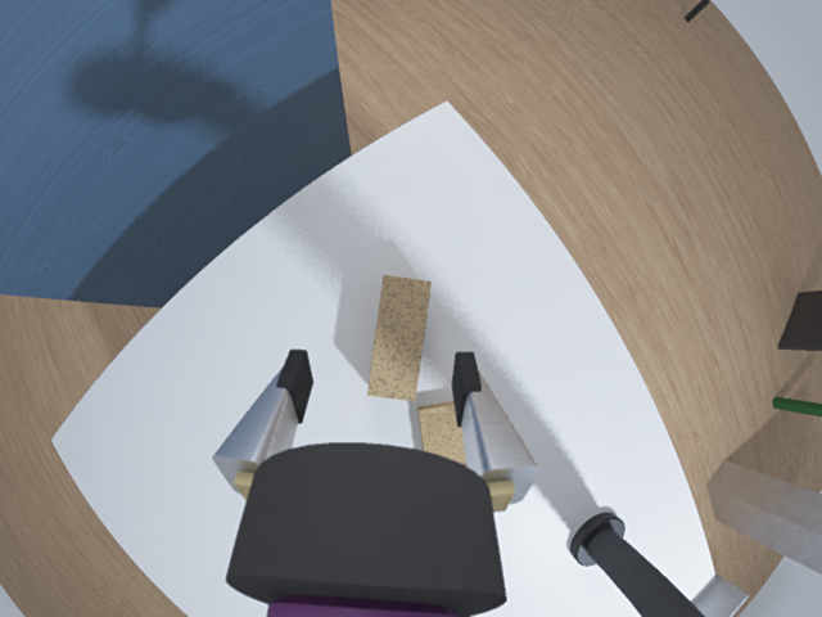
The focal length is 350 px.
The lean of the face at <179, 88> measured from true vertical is 0°.
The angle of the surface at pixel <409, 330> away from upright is 90°.
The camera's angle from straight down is 6°.
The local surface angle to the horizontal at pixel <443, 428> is 0°.
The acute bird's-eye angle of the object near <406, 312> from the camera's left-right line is 82°.
